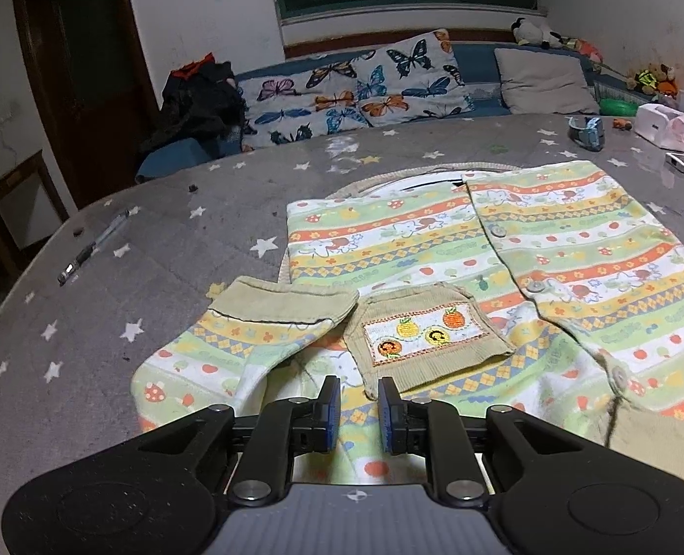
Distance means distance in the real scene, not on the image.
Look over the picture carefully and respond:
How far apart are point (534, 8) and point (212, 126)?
2.740 m

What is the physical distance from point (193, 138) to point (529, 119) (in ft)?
4.168

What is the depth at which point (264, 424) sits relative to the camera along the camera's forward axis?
8.7cm

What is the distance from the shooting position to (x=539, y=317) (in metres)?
0.194

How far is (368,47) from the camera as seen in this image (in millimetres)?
1821

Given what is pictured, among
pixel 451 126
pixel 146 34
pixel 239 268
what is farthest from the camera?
pixel 146 34

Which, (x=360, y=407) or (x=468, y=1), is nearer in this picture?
(x=360, y=407)

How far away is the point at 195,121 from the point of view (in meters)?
1.319

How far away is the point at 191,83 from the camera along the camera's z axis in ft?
4.885

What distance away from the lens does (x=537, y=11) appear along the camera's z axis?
206.7cm

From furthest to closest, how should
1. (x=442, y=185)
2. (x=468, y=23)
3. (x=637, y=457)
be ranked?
1. (x=468, y=23)
2. (x=442, y=185)
3. (x=637, y=457)

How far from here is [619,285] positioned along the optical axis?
0.201m

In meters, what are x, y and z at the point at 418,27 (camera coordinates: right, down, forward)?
(0.501, -1.750, 2.067)

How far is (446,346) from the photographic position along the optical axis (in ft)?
0.623

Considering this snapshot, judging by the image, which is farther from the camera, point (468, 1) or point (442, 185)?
point (468, 1)

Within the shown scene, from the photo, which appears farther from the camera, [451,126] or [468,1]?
[468,1]

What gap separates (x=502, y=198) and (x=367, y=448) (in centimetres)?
25.3

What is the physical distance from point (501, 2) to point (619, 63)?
1115 millimetres

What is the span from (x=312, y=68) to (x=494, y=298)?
5.956ft

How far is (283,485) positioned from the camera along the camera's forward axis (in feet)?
0.197

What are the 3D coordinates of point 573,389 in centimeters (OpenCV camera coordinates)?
(10.4, 5.0, 13.6)

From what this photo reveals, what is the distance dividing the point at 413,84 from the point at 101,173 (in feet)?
6.582

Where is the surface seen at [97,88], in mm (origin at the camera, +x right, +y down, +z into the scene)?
(-1521, -1191, 1662)
